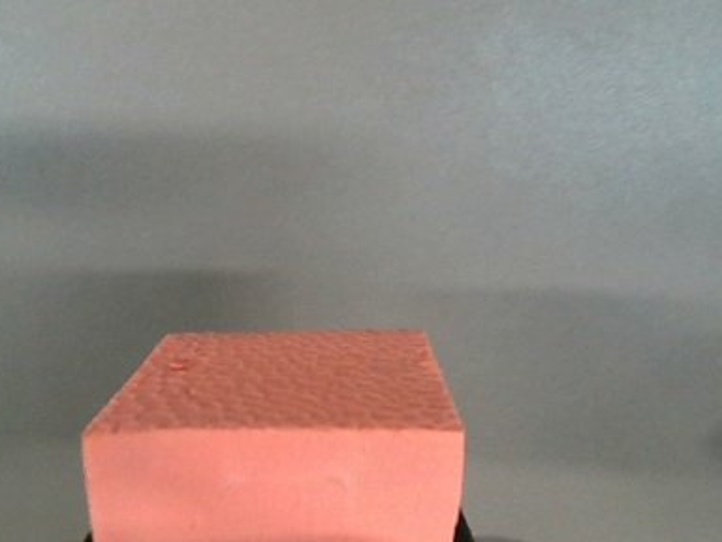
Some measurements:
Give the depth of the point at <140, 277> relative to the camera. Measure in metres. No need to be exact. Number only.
0.28
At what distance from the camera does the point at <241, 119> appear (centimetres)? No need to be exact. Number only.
26
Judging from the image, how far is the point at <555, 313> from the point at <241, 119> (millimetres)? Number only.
138
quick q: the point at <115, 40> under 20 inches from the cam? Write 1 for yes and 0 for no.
1
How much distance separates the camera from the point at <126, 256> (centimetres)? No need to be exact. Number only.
27
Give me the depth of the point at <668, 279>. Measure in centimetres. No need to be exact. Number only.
27
